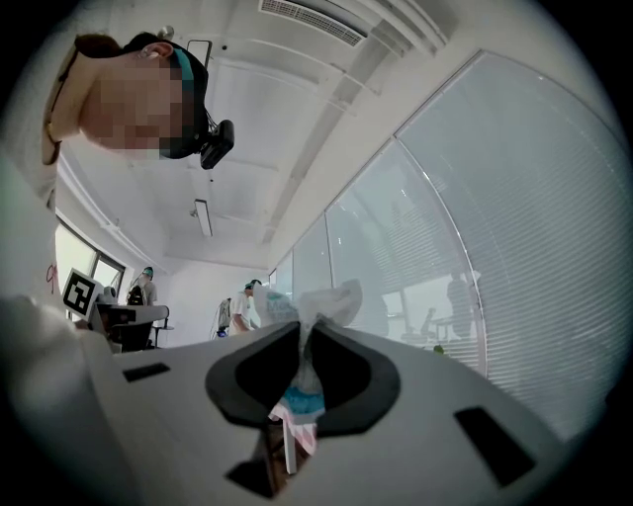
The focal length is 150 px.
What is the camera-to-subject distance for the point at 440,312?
61.1cm

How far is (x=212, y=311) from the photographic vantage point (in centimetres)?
327.9

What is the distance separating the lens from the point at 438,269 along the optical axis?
668 millimetres

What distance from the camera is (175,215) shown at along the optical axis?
2846 millimetres

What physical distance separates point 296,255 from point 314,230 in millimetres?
654

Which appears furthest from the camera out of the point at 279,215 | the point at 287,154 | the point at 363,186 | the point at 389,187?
the point at 279,215

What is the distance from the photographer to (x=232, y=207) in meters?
3.069

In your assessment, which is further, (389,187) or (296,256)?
(296,256)

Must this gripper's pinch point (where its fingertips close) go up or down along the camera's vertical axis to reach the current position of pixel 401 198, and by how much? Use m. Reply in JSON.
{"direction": "up", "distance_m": 0.435}

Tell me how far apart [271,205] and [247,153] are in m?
1.230

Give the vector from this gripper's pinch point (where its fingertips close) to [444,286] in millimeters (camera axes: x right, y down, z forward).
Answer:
(696, 123, 517)

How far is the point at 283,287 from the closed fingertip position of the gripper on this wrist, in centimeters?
292.5

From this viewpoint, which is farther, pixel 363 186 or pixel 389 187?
pixel 363 186

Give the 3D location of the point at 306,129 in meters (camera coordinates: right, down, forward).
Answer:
(-0.091, -1.753, 1.789)

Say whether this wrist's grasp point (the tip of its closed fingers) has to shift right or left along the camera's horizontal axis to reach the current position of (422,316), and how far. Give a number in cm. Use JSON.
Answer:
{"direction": "right", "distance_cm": 62.6}

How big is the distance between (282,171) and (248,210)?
136.1 cm

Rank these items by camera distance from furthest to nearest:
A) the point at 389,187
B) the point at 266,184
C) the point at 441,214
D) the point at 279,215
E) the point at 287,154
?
1. the point at 279,215
2. the point at 266,184
3. the point at 287,154
4. the point at 389,187
5. the point at 441,214

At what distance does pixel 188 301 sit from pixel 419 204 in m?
4.720

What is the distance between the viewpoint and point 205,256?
3718mm

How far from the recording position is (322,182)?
78.44 inches

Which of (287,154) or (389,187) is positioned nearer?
(389,187)

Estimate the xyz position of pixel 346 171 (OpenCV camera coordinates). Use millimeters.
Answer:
(379, -902, 1524)

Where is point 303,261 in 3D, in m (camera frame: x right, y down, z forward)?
(-0.141, 0.134, 2.226)

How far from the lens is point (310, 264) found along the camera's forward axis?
2009 millimetres

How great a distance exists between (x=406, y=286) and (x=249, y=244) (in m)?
4.483

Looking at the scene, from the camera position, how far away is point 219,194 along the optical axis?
8.723 feet

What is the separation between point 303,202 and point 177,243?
3.825 m
